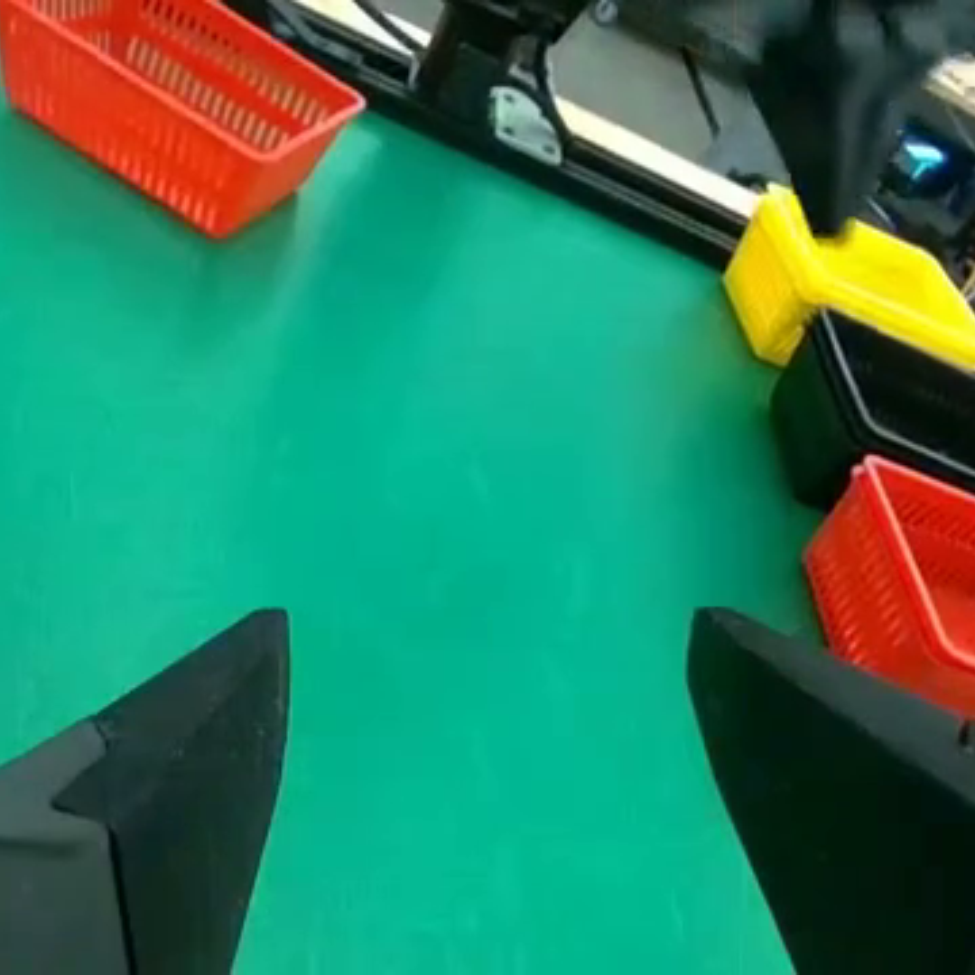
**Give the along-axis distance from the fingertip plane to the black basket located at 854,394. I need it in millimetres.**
333mm

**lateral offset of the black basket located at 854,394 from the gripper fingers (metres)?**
0.214m to the right

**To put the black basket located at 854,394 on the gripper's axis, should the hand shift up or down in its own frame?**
down

